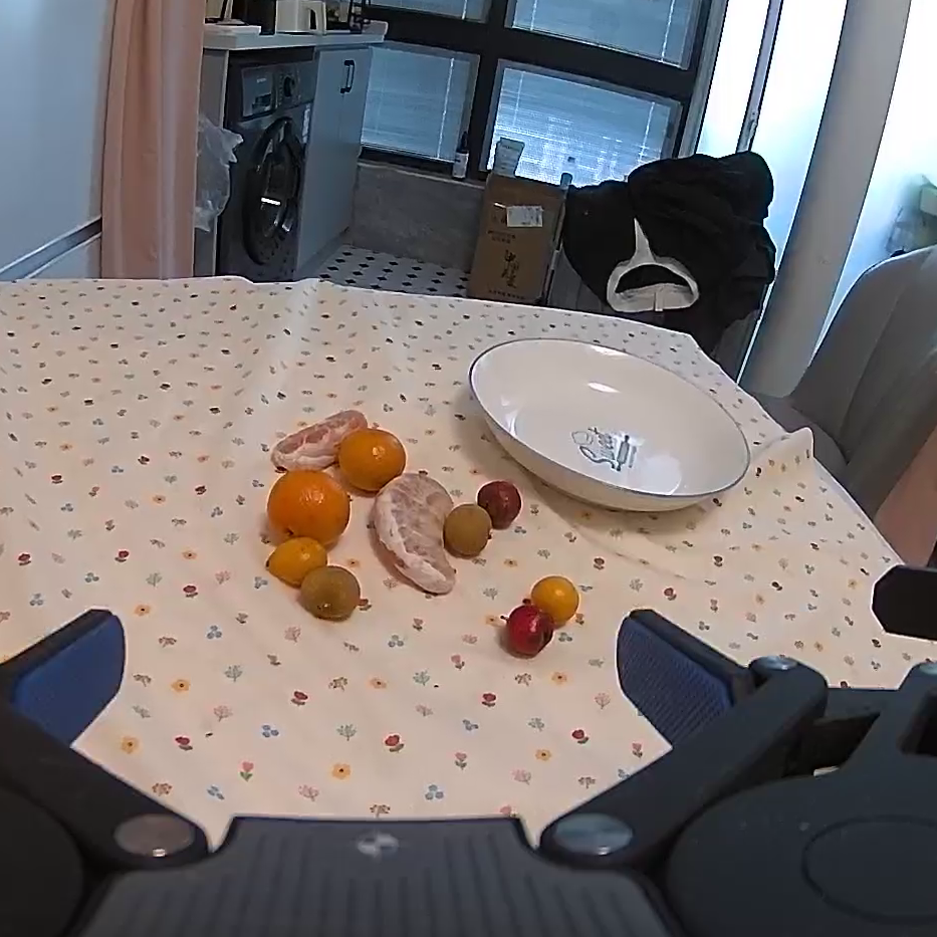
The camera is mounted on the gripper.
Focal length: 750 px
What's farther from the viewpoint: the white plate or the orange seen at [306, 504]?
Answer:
The white plate.
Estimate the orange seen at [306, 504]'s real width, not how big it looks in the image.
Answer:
About 4.2 cm.
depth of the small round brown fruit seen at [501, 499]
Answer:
About 42.6 cm.
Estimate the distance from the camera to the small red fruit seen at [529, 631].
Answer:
About 34.1 cm.
